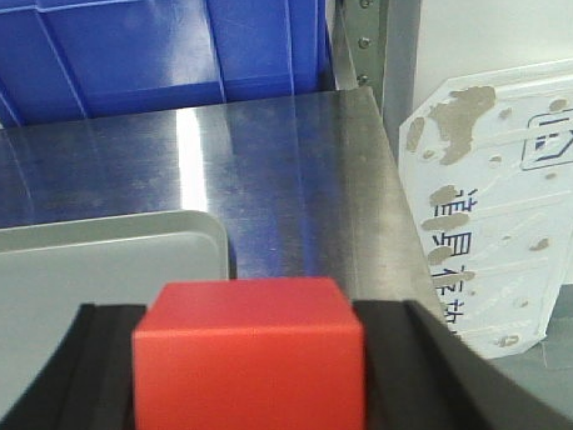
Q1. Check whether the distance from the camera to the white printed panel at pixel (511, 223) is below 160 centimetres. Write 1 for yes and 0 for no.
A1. 1

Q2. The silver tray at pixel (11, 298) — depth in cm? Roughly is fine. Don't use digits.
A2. Forty-one centimetres.

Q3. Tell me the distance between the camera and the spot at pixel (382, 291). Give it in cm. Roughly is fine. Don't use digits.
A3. Forty centimetres.

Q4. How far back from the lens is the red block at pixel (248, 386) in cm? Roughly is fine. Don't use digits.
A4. Nine centimetres.

